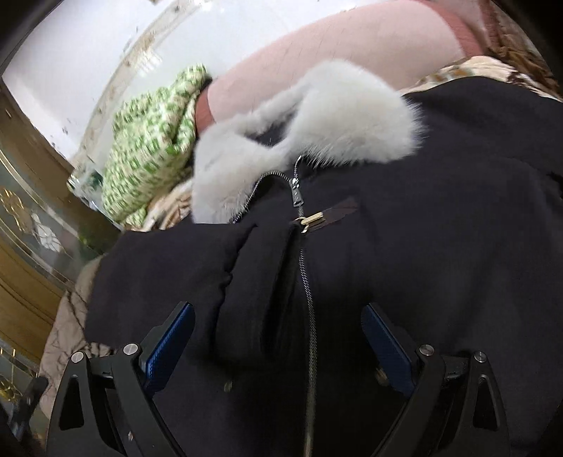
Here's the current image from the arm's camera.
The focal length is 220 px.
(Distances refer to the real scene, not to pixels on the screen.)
[request] If I drew a straight line from the spot at [377, 113] to the spot at [303, 279], how long would it be? Answer in a sentence.
[reply] The spot at [377, 113] and the spot at [303, 279] are 18.2 cm apart.
[request] Is the gap between the camera and the spot at [303, 279] smaller than 40 cm? Yes or no?
[reply] yes
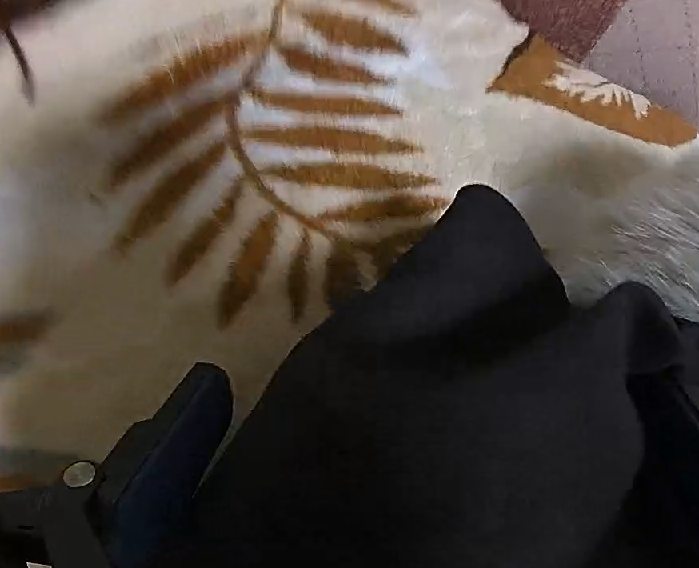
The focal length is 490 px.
[request] If I drew a straight line from the spot at [131, 450] to the spot at [346, 457], how long would it be? Answer in a sentence.
[reply] The spot at [131, 450] and the spot at [346, 457] are 4.3 cm apart.
[request] Is the gap between the camera and the spot at [400, 211] smaller than 8 cm? Yes or no?
[reply] no
